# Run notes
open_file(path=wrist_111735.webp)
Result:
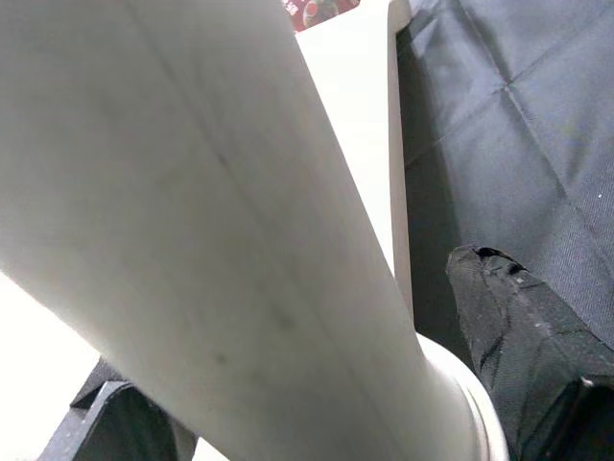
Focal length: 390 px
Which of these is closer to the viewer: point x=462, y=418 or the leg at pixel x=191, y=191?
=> the leg at pixel x=191, y=191
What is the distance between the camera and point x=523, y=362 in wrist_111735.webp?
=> 6.7 cm
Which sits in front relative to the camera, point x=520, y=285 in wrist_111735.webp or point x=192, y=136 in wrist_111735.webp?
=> point x=192, y=136 in wrist_111735.webp
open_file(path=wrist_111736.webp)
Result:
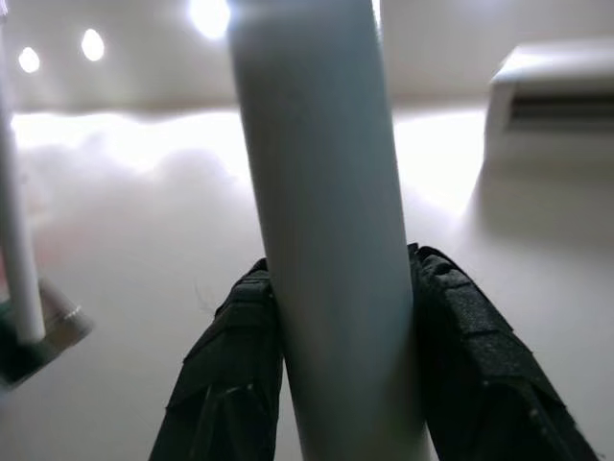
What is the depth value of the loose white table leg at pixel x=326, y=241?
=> 6.6 cm
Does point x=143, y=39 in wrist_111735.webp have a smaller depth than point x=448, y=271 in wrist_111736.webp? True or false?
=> true
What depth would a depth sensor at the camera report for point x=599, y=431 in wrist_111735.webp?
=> 5.8 cm
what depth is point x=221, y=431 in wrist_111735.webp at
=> 6.7 cm
